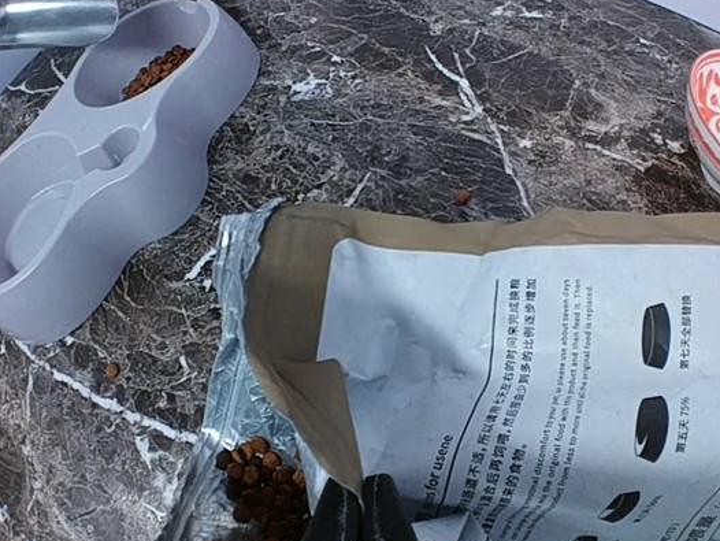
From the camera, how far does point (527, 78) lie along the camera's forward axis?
0.972 feet

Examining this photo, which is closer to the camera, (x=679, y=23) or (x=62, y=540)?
(x=62, y=540)

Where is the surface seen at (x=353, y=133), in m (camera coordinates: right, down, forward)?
(-0.004, -0.089, 0.297)

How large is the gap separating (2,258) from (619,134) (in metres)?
0.455

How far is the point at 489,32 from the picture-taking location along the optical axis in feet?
1.053

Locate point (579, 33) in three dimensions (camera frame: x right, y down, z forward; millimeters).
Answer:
(174, -185, 310)

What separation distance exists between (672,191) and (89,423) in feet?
1.265

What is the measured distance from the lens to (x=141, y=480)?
22.5 cm

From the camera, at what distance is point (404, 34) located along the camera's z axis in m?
0.331

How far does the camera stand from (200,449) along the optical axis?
0.219 meters

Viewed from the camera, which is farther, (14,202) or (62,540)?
(14,202)

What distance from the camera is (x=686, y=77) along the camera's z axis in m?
0.280

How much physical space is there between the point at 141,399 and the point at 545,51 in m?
0.360

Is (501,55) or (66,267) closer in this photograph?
(66,267)

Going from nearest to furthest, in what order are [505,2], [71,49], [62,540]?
1. [62,540]
2. [505,2]
3. [71,49]

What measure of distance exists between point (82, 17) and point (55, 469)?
292mm

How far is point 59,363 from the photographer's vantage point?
26.2cm

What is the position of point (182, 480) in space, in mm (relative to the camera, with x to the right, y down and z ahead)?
(-95, 113, 223)

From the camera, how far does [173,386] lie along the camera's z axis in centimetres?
24.5

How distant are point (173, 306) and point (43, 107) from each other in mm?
305

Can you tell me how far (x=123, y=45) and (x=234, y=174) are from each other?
0.596 ft

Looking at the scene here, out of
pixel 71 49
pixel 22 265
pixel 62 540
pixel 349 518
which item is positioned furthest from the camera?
pixel 71 49

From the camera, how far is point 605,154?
26.3 cm
